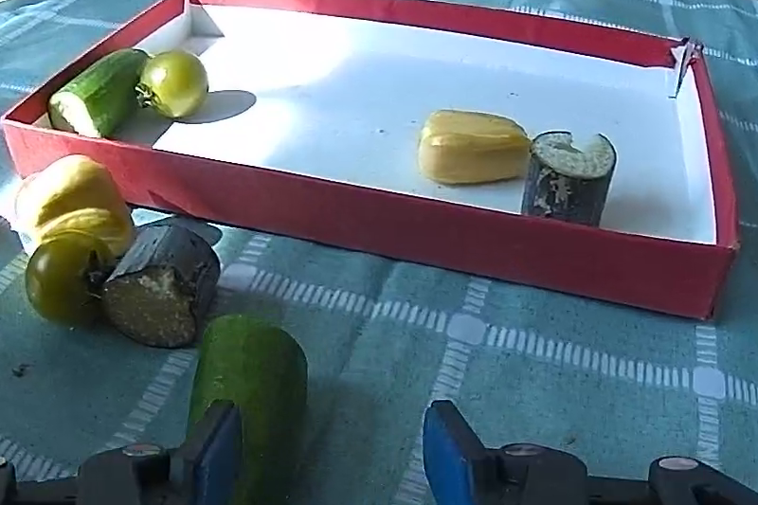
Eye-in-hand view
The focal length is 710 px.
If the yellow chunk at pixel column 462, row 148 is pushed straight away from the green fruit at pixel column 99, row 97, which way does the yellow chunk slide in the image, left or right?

right

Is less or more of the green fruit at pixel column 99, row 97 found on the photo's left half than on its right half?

more

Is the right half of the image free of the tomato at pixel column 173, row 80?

yes

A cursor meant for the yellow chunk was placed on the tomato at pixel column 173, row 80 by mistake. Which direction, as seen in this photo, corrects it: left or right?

right

